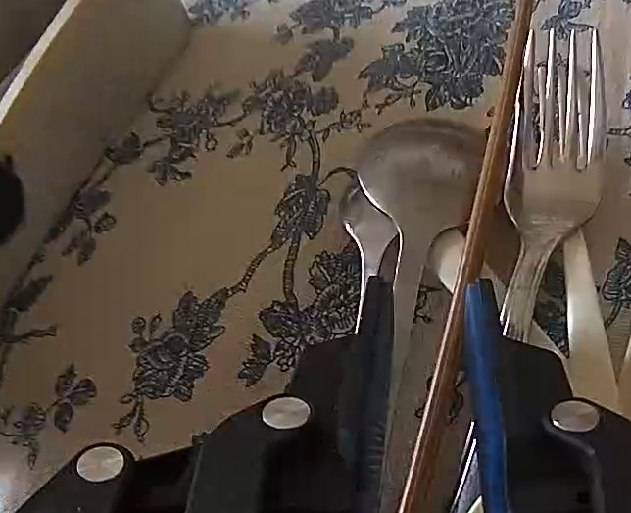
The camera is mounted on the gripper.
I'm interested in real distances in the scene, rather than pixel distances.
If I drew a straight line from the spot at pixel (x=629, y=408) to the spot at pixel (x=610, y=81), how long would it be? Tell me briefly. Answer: roughly 0.113 m
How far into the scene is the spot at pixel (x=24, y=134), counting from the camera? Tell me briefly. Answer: 0.188 m from the camera.
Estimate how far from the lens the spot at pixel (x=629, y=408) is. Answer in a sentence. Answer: That's 0.116 m.
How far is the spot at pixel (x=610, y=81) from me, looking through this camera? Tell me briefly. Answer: Estimated at 0.175 m.
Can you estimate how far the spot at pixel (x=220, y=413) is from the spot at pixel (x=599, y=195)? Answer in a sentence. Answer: My estimate is 0.118 m.
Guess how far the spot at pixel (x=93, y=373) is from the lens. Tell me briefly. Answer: Close to 0.176 m.
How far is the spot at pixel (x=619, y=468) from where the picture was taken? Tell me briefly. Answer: Close to 0.067 m.
